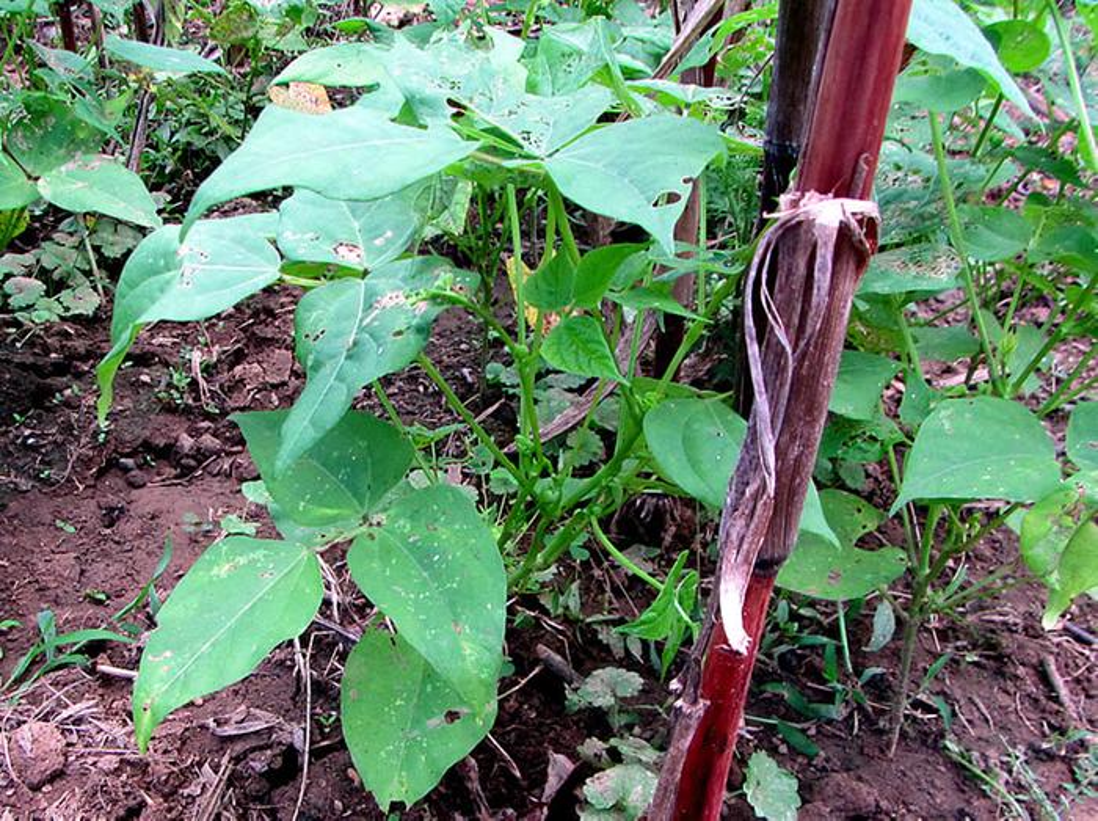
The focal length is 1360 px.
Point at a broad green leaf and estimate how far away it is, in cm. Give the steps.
Pixel: (328, 156)
Edge pixels: (199, 187), (476, 143)
Span in the image = √((476 - 199)² + (187 - 143)²) = 280 px
True span ≈ 11.4 cm
Distance from the camera = focal length · true span / span in the image = 1360 · 11.4 / 280 = 55.4 cm
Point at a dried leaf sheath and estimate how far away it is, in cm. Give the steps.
Pixel: (775, 371)
Edge pixels: (728, 644), (822, 195)
Span in the image = √((822 - 728)² + (644 - 195)²) = 459 px
True span ≈ 17.7 cm
Distance from the camera = focal length · true span / span in the image = 1360 · 17.7 / 459 = 52.4 cm
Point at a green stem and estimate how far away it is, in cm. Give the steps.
Pixel: (959, 247)
Edge pixels: (930, 112), (999, 391)
Span in the image = √((999 - 930)² + (391 - 112)²) = 287 px
True span ≈ 15.5 cm
Distance from the camera = focal length · true span / span in the image = 1360 · 15.5 / 287 = 73.4 cm
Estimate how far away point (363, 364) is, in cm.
63.4
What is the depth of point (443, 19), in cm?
99.4
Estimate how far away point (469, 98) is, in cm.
66.5
